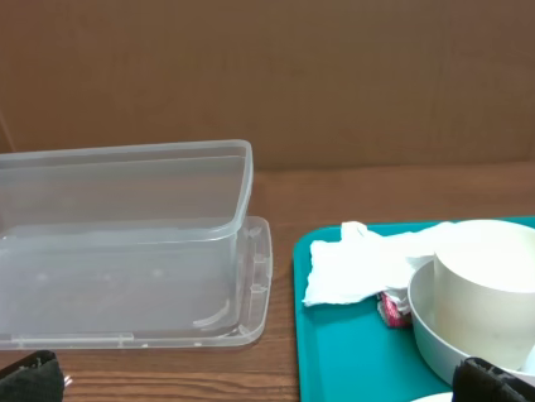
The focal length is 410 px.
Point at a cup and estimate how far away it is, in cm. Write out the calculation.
Location: (506, 267)
Edge pixels: (456, 347), (524, 226)
Apparent size = √((524 − 456)² + (347 − 226)²) = 139 px
Real size ≈ 8.9 cm
Depth = focal length × real size / apparent size = 410 × 8.9 / 139 = 26.3 cm
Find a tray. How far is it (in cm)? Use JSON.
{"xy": [366, 373], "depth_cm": 28.7}
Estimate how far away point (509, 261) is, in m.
0.263
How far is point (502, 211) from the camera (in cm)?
46.5
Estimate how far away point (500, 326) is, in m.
0.233
